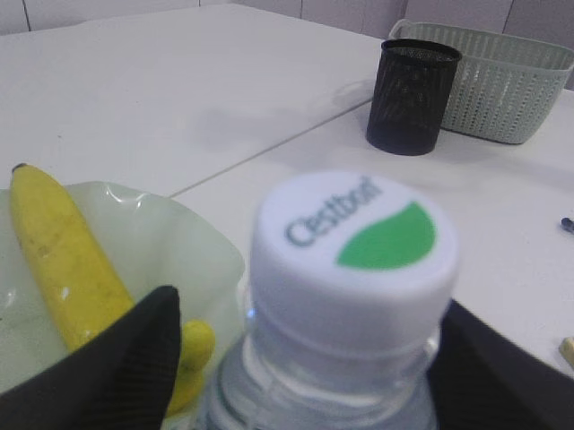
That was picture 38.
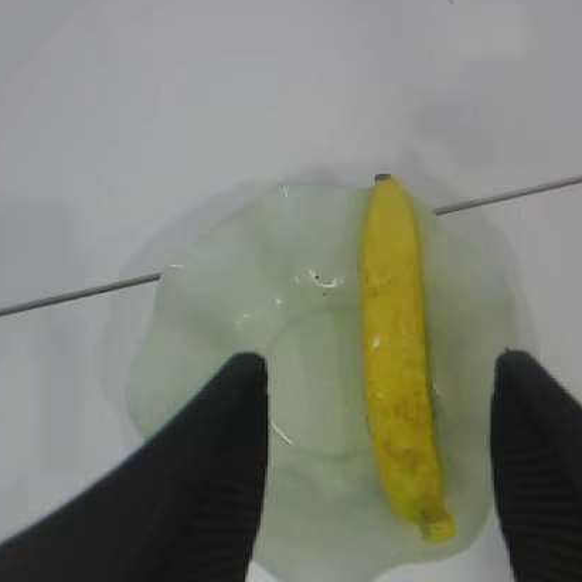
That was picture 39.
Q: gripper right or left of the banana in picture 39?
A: left
